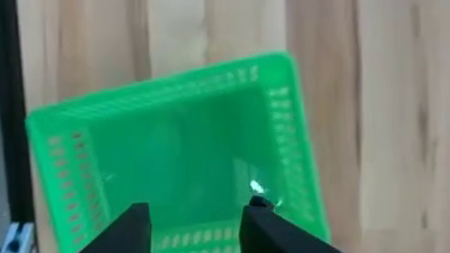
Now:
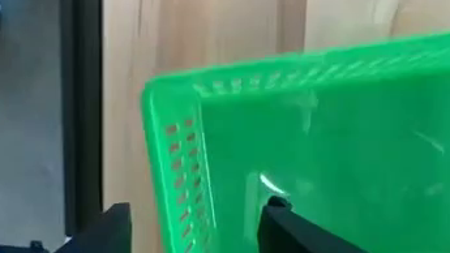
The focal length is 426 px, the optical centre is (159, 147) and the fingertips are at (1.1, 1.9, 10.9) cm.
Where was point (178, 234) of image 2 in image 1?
[65, 226]
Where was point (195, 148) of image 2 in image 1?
[85, 162]
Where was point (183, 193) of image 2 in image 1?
[70, 193]
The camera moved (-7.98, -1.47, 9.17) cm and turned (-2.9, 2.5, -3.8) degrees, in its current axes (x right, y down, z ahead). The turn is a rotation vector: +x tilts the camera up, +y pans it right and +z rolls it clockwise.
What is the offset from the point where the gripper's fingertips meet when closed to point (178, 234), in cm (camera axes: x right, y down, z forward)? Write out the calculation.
In image 1: (65, 226)
Lens distortion: small
Corrected for the turn = (65, 226) rotated by (2.9, -2.5, 3.8) degrees = (42, 198)
Shift in x = 42 − 178 = -136 px
Pixels from centre = 42 − 159 = -117 px
Depth = (focal length × move right − pixels from centre × move ahead) / shift = (426 × (-7.98) − (-117) × 9.17) / (-136) = (-3399.48 − (-1072.89)) / (-136) = -2326.59 / (-136) = 17.1 cm
Right of the camera = (x − centre x) × depth / focal length = (178 − 159) × 17.1 / 426 = 0.8 cm
Down from the camera = (y − centre y) × depth / focal length = (234 − 147) × 17.1 / 426 = 3.5 cm
Offset = (right, down, depth) − fingertips = (0.8, 3.5, 17.1) − (1.1, 1.9, 10.9) = (-0.3, 1.6, 6.2) cm
If I closed now, would that point be between the fingertips? no
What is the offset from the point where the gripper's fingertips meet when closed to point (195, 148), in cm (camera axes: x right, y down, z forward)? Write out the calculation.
In image 1: (85, 162)
Lens distortion: small
Corrected for the turn = (85, 162) rotated by (2.9, -2.5, 3.8) degrees = (66, 135)
Shift in x = 66 − 195 = -129 px
Pixels from centre = 66 − 159 = -93 px
Depth = (focal length × move right − pixels from centre × move ahead) / shift = (426 × (-7.98) − (-93) × 9.17) / (-129) = (-3399.48 − (-852.81)) / (-129) = -2546.67 / (-129) = 19.7 cm
Right of the camera = (x − centre x) × depth / focal length = (195 − 159) × 19.7 / 426 = 1.7 cm
Down from the camera = (y − centre y) × depth / focal length = (148 − 147) × 19.7 / 426 = 0.0 cm
Offset = (right, down, depth) − fingertips = (1.7, 0.0, 19.7) − (1.1, 1.9, 10.9) = (0.6, -1.9, 8.8) cm
If I closed now, would that point be between the fingertips? no
